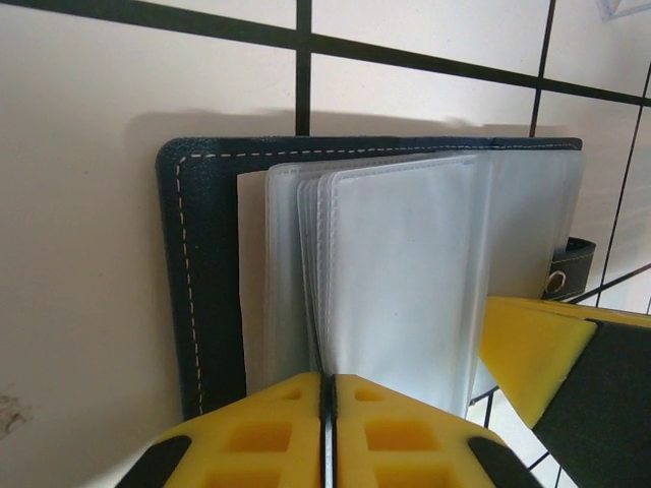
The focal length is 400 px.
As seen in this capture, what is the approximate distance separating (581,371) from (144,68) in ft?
0.414

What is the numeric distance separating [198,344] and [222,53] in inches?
2.33

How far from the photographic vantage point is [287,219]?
0.083 meters

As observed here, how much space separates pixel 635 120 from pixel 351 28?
182 mm

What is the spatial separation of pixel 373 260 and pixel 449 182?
3.3 cm

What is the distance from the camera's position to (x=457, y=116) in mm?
121

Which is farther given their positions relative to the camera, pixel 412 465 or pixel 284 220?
pixel 284 220

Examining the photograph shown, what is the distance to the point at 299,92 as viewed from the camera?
0.291 feet

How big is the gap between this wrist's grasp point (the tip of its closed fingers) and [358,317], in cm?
1.9

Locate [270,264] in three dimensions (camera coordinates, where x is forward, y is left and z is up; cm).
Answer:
(8.5, 1.1, -0.4)

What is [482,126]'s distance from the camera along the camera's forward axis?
129 mm

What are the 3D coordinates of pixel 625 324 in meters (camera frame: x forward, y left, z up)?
(0.104, -0.079, -0.020)

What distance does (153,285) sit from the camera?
0.080 metres

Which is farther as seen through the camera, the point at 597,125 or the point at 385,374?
the point at 597,125

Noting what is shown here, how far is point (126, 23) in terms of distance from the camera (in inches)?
2.64

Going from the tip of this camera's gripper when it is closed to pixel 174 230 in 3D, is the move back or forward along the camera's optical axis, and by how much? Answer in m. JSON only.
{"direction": "back", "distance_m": 0.018}

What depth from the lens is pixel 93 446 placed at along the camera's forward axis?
0.081 meters

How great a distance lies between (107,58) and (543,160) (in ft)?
0.439

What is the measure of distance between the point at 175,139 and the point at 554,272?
5.78 inches

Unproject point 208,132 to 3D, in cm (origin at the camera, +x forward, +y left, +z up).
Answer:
(7.9, 2.3, 2.2)

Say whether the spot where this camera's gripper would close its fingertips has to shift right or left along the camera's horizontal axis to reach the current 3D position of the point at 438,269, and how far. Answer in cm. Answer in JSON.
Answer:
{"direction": "right", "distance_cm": 3.1}

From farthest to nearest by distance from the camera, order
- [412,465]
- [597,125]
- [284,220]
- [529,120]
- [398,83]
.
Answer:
[597,125]
[529,120]
[398,83]
[284,220]
[412,465]

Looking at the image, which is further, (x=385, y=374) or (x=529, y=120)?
(x=529, y=120)

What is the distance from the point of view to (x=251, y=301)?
0.090 meters

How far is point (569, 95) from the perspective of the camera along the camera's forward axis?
0.511 ft

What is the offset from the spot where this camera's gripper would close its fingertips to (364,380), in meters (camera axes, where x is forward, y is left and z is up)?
(-0.009, -0.007, 0.006)

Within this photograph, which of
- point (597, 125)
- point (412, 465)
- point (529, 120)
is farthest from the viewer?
point (597, 125)
